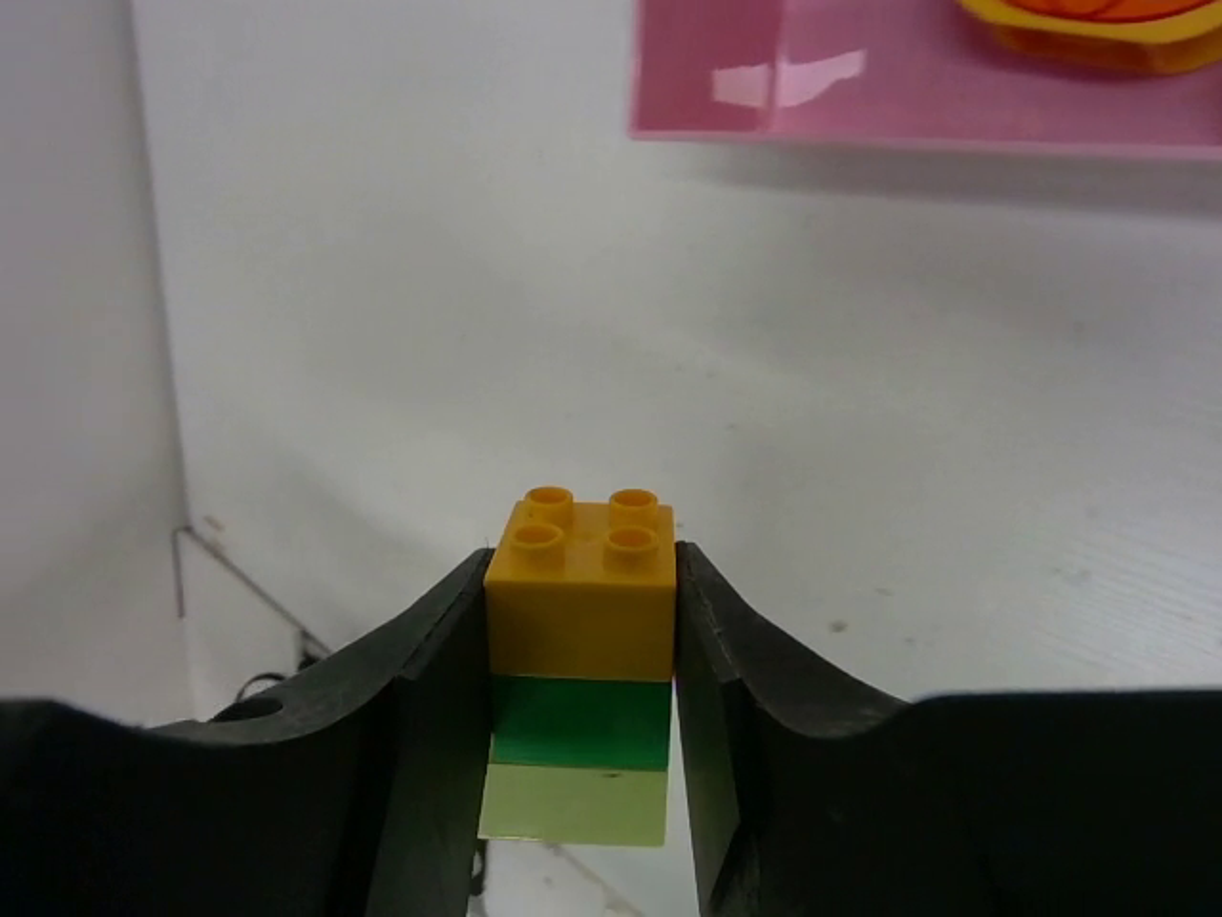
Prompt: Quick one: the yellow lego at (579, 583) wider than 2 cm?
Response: Yes.

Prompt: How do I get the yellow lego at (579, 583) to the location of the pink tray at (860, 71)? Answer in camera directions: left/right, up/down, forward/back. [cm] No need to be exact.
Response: 7 right / 13 up / 9 forward

